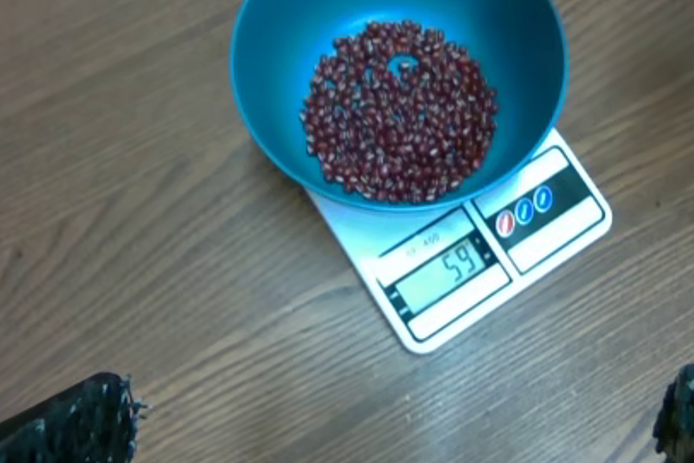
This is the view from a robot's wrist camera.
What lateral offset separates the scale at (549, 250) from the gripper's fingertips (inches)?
right: 3.5

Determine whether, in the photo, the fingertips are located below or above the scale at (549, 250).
below

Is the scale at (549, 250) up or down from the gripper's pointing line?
down

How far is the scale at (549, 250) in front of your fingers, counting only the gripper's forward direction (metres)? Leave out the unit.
0.221

